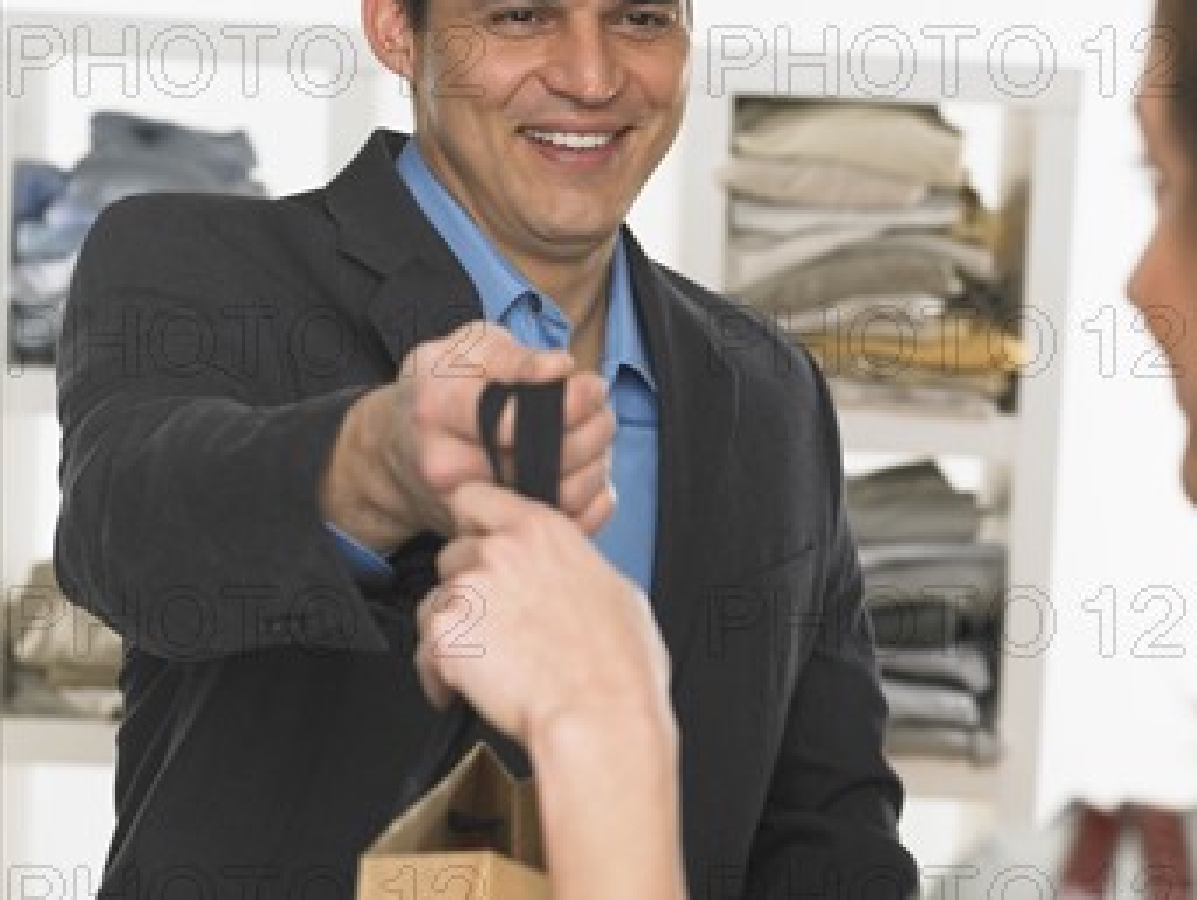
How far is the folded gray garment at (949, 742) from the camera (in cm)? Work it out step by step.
Opposite edges: (887, 742), (999, 747)
Real size ~ 13.8 cm
Size in the image = sqrt((999 - 887)**2 + (747 - 742)**2) = 112 px
Focal length ~ 2770 px
Distance = focal length * real size / size in the image = 2770 * 13.8 / 112 = 341.3 cm
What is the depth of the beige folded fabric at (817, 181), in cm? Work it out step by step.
Opposite edges: (723, 181), (937, 191)
Real size ~ 26.0 cm
Size in the image = sqrt((937 - 723)**2 + (191 - 181)**2) = 214 px
Distance = focal length * real size / size in the image = 2770 * 26.0 / 214 = 336.5 cm
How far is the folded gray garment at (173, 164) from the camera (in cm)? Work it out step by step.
Opposite edges: (64, 175), (255, 150)
Real size ~ 24.0 cm
Size in the image = sqrt((255 - 64)**2 + (175 - 150)**2) = 193 px
Distance = focal length * real size / size in the image = 2770 * 24.0 / 193 = 344.5 cm
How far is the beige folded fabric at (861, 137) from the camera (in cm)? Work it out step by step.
Opposite edges: (735, 117), (964, 149)
Real size ~ 28.2 cm
Size in the image = sqrt((964 - 735)**2 + (149 - 117)**2) = 231 px
Distance = focal length * real size / size in the image = 2770 * 28.2 / 231 = 338.2 cm
